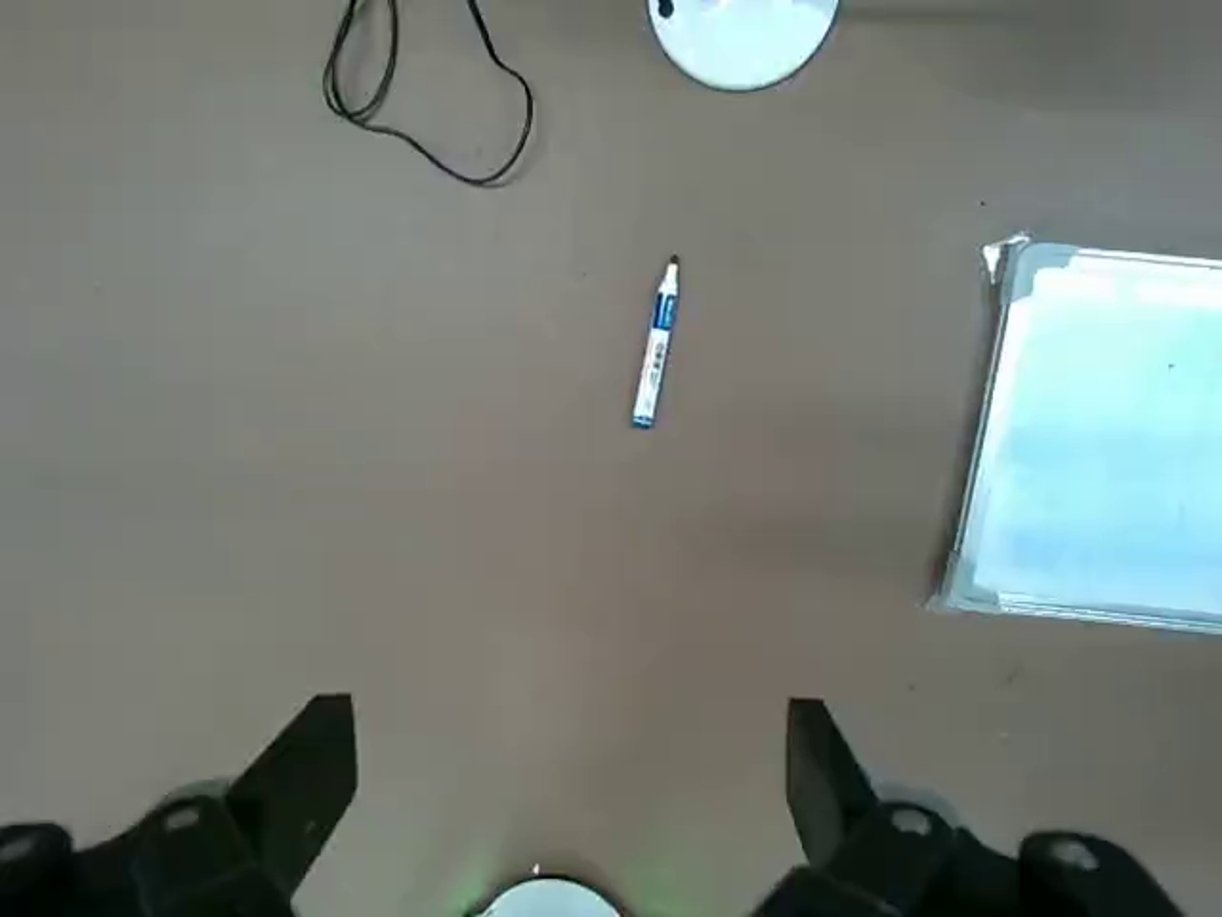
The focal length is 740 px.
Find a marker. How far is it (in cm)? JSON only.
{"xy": [669, 291], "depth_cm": 58.1}
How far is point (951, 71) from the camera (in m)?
0.545
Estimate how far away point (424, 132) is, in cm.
57.4
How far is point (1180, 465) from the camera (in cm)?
58.4
